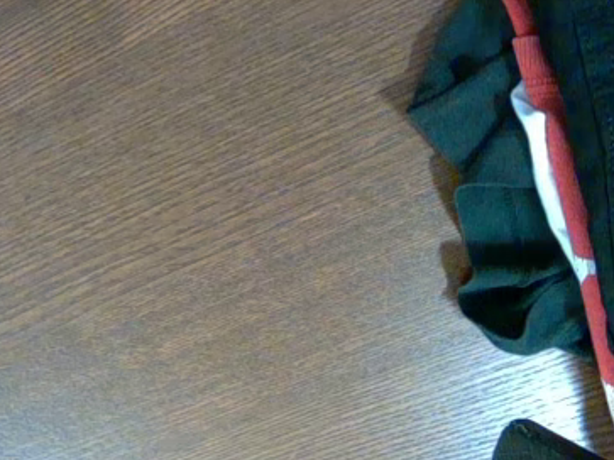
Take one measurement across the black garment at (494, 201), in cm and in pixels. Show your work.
Physical size ≈ 14.6 cm
Edges: (448, 23), (533, 351)
Size in the image = √((533 - 448)² + (351 - 23)²) = 339 px
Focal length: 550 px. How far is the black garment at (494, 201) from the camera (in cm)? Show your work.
Distance from the camera = focal length × physical size / size in the image = 550 × 14.6 / 339 = 23.7 cm
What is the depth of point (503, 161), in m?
0.231
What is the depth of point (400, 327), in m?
0.260
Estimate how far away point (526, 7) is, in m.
0.217
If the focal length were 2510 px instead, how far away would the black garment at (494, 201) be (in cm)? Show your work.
Distance from the camera = focal length × physical size / size in the image = 2510 × 14.6 / 339 = 108.1 cm
